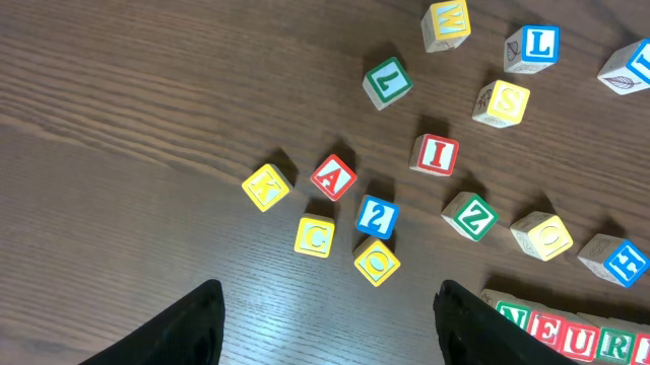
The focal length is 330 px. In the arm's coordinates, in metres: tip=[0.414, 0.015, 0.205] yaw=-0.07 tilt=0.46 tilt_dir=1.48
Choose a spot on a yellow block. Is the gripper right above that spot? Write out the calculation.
Yellow block: pixel (315, 236)
Where the gripper would land: (323, 224)
Offset right in the image ~ -0.007 m
Offset up in the image ~ -0.010 m
Image right, in the arm's axes = (cos(yaw), sin(yaw)) = (cos(-0.07), sin(-0.07)) = (0.998, -0.070)
Image up, in the arm's axes = (-sin(yaw), cos(yaw)) = (0.070, 0.998)
Move = offset right * image right + offset up * image up = -0.007 * (0.998, -0.070) + (-0.010) * (0.070, 0.998) = (-0.008, -0.009) m
Target = tip + move = (0.414, 0.015) + (-0.008, -0.009) = (0.406, 0.006) m
Distance to move = sqrt((-0.008)**2 + (-0.009)**2) = 0.012 m
Lined up (within 0.02 m)? 0.012 < 0.02, so yes
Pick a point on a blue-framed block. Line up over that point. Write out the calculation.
Blue-framed block: pixel (373, 229)
Where the gripper would land: (323, 224)
Offset right in the image ~ 0.041 m
Offset up in the image ~ -0.003 m
Image right, in the arm's axes = (cos(yaw), sin(yaw)) = (cos(-0.07), sin(-0.07)) = (0.998, -0.070)
Image up, in the arm's axes = (-sin(yaw), cos(yaw)) = (0.070, 0.998)
Move = offset right * image right + offset up * image up = 0.041 * (0.998, -0.070) + (-0.003) * (0.070, 0.998) = (0.041, -0.006) m
Target = tip + move = (0.414, 0.015) + (0.041, -0.006) = (0.455, 0.009) m
Distance to move = sqrt(0.041**2 + (-0.006)**2) = 0.041 m
Lined up before the move (within 0.02 m)? 0.041 >= 0.02, so no
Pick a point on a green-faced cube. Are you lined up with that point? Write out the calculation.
Green-faced cube: pixel (387, 80)
Where the gripper would land: (323, 224)
Offset right in the image ~ 0.052 m
Offset up in the image ~ 0.121 m
Image right, in the arm's axes = (cos(yaw), sin(yaw)) = (cos(-0.07), sin(-0.07)) = (0.998, -0.070)
Image up, in the arm's axes = (-sin(yaw), cos(yaw)) = (0.070, 0.998)
Move = offset right * image right + offset up * image up = 0.052 * (0.998, -0.070) + 0.121 * (0.070, 0.998) = (0.060, 0.117) m
Target = tip + move = (0.414, 0.015) + (0.060, 0.117) = (0.474, 0.132) m
Distance to move = sqrt(0.060**2 + 0.117**2) = 0.131 m
Lined up (within 0.02 m)? 0.131 >= 0.02, so no
